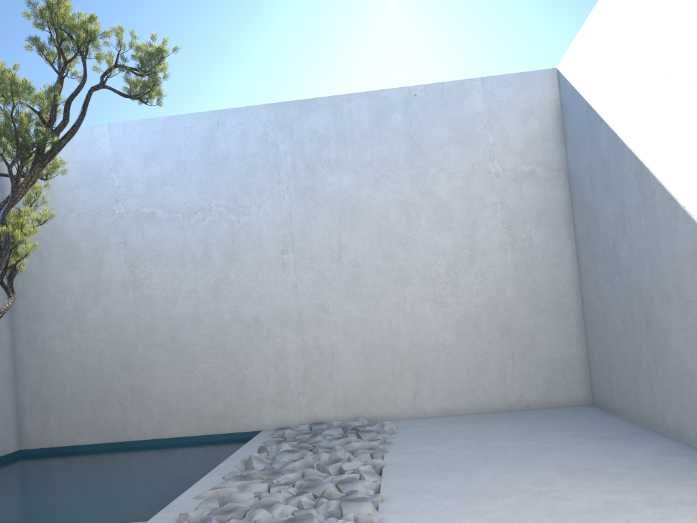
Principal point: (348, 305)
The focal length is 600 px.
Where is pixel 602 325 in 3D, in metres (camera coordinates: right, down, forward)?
(1.87, 0.15, 4.42)

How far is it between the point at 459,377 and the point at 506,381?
37 centimetres

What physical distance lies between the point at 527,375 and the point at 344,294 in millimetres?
1632

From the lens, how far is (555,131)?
492 centimetres

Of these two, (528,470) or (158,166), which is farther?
(158,166)

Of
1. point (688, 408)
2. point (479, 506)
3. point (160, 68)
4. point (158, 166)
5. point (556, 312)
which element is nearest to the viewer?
point (479, 506)

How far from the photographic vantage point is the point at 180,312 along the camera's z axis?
16.9 feet

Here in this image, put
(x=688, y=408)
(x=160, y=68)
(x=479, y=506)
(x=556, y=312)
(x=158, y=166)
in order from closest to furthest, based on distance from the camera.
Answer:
(x=479, y=506) → (x=160, y=68) → (x=688, y=408) → (x=556, y=312) → (x=158, y=166)

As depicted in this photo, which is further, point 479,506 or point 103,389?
point 103,389

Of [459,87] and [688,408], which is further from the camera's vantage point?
[459,87]

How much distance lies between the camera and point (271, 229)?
5.09 metres

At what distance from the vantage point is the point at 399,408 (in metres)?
4.96

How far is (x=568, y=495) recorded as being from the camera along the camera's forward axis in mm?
2541

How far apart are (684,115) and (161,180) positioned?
3.95 m

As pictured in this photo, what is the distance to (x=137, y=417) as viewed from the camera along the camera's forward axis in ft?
16.9

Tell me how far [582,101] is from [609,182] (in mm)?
756

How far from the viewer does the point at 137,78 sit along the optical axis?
296 cm

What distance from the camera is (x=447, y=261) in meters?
4.96

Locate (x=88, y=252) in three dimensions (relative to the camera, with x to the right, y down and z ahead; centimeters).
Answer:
(-226, -46, 522)

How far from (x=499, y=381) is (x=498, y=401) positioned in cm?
16

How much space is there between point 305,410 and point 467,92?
2970 millimetres

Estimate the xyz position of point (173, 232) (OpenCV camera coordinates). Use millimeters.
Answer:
(-1498, -623, 5165)

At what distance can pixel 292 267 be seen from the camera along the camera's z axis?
5070mm
